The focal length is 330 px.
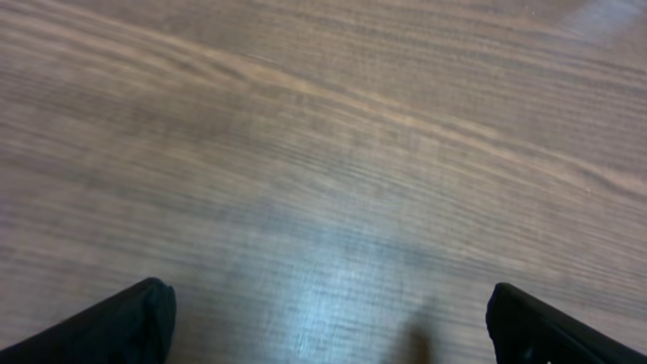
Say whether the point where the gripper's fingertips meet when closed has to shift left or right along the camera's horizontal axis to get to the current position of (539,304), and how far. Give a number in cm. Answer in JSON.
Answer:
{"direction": "right", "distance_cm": 5.2}

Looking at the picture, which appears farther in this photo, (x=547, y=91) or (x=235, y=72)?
(x=547, y=91)

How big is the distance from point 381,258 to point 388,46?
0.122 meters

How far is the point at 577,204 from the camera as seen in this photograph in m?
0.164

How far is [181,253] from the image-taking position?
10.9 centimetres

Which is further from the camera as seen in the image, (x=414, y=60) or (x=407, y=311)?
(x=414, y=60)

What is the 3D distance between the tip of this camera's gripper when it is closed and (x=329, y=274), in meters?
0.023

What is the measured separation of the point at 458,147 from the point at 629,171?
0.367 feet

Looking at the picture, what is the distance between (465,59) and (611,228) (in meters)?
0.118

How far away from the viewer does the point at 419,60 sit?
185 millimetres

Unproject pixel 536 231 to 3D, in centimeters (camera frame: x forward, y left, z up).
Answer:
(14.9, -9.7, -2.2)

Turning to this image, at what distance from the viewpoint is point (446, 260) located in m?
0.131

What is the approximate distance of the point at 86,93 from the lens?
12.6 centimetres

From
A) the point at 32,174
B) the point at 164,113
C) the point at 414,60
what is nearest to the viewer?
the point at 32,174

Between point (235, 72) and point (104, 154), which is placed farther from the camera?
point (235, 72)

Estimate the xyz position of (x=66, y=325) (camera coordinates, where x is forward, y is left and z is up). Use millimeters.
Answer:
(66, 52, -29)

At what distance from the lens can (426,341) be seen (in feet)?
0.378

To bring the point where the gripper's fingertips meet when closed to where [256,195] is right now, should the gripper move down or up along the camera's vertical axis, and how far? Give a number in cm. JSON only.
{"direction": "up", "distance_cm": 2.9}

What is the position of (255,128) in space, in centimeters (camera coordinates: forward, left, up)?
(13.8, 2.9, 2.3)

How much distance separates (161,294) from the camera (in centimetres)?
9.3

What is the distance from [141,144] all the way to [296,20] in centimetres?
10.4

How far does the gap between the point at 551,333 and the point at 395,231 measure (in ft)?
0.219

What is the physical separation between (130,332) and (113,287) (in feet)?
0.090

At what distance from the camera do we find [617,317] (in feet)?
0.455

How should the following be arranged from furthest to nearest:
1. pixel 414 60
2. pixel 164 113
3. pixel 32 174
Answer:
pixel 414 60 → pixel 164 113 → pixel 32 174

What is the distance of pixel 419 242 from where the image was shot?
132 mm

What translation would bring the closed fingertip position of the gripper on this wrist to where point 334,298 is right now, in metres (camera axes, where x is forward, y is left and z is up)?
(0.019, -0.004, -0.006)
